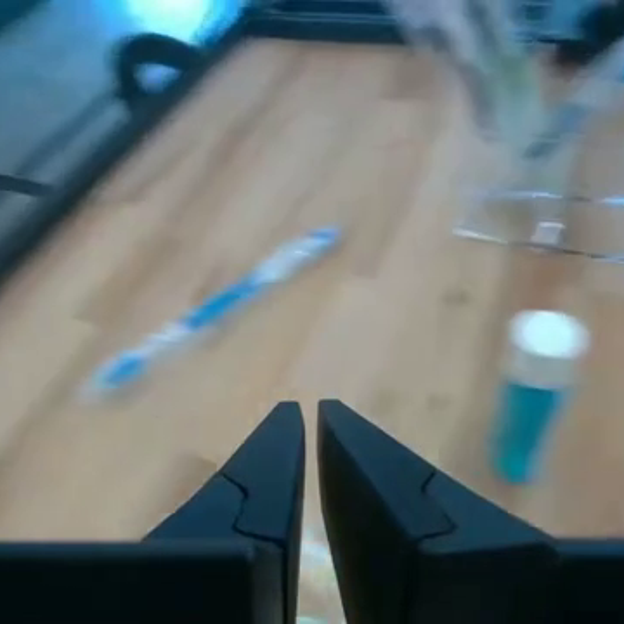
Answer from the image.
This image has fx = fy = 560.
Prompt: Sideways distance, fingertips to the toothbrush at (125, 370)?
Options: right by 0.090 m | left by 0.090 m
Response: left by 0.090 m

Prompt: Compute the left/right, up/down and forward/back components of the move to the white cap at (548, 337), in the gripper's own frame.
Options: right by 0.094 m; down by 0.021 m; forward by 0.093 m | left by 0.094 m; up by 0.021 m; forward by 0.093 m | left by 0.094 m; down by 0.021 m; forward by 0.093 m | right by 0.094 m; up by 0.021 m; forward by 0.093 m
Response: right by 0.094 m; down by 0.021 m; forward by 0.093 m

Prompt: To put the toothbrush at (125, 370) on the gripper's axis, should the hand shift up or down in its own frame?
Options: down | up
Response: down

